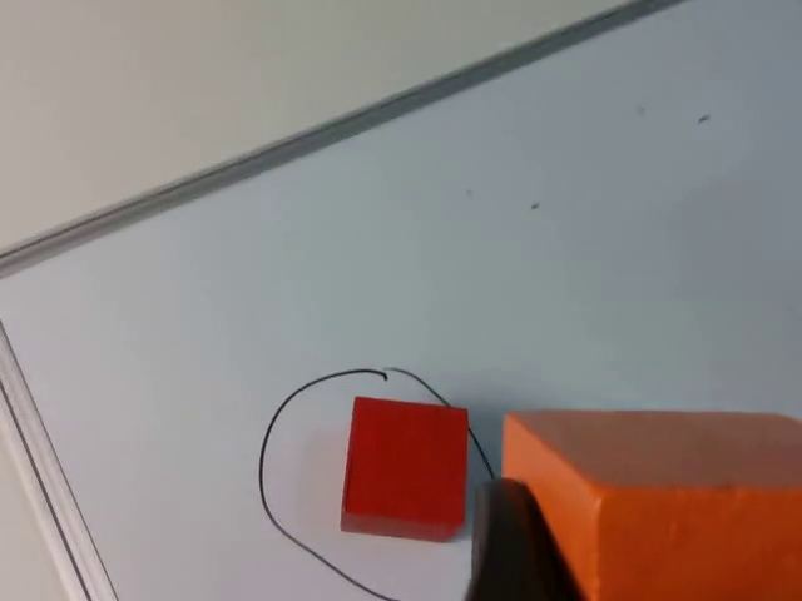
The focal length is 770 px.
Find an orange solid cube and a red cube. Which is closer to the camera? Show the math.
Orange solid cube: pixel (667, 506), depth ≈ 8.8 cm
Red cube: pixel (407, 447), depth ≈ 31.8 cm
Comparison: 8.8 < 31.8
Closer to the camera: orange solid cube
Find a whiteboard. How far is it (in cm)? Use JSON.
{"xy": [569, 234], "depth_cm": 44.4}
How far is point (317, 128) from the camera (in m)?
0.471
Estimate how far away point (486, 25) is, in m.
0.529
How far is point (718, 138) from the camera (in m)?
0.489
